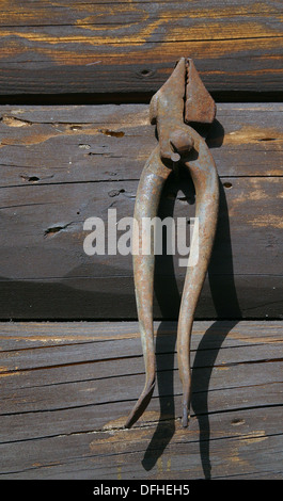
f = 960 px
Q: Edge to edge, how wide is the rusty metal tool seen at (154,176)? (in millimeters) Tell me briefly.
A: The real-world width of the rusty metal tool seen at (154,176) is close to 54 millimeters.
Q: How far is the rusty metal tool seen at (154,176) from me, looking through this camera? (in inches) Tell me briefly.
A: The camera is separated from the rusty metal tool seen at (154,176) by 25.4 inches.
